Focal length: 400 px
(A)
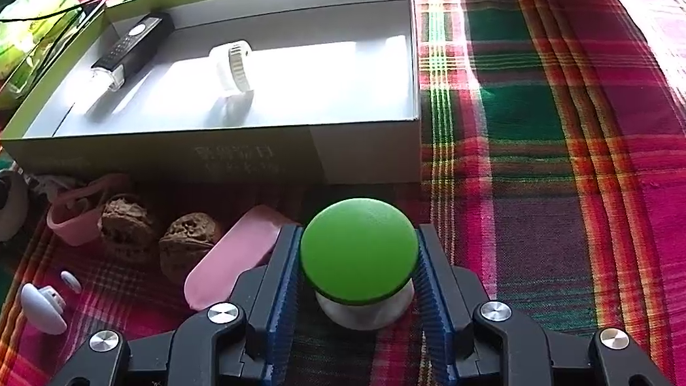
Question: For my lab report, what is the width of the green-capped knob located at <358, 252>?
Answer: 3.2 centimeters

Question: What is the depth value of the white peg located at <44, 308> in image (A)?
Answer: 11.8 centimeters

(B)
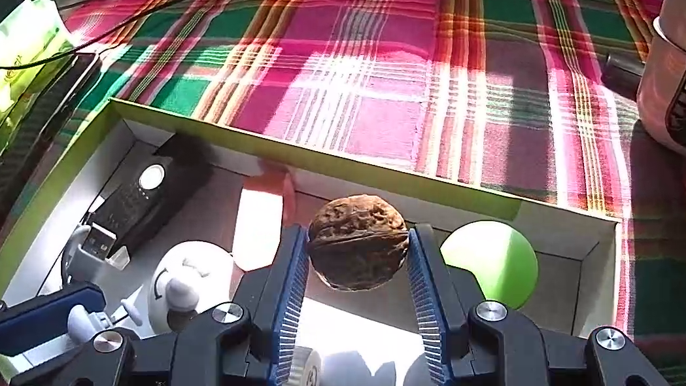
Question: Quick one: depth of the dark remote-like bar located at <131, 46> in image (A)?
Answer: 23.8 centimeters

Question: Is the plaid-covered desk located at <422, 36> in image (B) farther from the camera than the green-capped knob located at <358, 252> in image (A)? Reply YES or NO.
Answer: YES

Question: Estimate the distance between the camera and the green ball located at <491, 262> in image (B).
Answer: 11.7 centimeters

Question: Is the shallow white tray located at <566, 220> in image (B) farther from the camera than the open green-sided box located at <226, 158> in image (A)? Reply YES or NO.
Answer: NO

